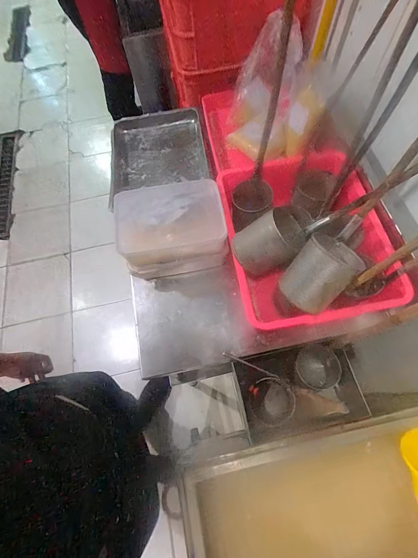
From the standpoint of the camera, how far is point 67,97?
7.233 feet

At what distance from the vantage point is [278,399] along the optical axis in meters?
0.75

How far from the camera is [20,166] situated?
6.547 ft

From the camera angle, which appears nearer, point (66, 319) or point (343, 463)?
point (343, 463)

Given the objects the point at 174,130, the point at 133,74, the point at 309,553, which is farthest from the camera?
the point at 133,74

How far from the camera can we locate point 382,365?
28.98 inches

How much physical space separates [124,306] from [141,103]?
4.716 feet

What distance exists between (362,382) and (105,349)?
1396 millimetres

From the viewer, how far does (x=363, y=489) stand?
611mm

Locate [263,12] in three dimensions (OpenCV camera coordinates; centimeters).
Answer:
(21.0, -102.7, 107.1)

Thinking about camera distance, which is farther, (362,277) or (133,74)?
(133,74)

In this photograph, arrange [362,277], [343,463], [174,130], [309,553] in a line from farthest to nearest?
[174,130] > [343,463] > [309,553] > [362,277]

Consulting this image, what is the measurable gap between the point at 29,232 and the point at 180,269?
1.61 m

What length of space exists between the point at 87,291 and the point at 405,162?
169.2cm

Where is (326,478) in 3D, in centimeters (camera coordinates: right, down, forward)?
(27.7, 46.7, 65.2)

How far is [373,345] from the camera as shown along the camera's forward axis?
0.75 meters

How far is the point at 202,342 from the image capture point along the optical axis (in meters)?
0.64

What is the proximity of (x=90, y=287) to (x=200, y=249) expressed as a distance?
4.373 ft

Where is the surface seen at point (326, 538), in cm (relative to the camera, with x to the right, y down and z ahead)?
(24.5, 54.1, 57.9)

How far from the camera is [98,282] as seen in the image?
1737mm

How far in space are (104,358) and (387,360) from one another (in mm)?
1460

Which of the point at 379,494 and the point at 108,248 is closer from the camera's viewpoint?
the point at 379,494

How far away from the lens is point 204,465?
1.746 feet
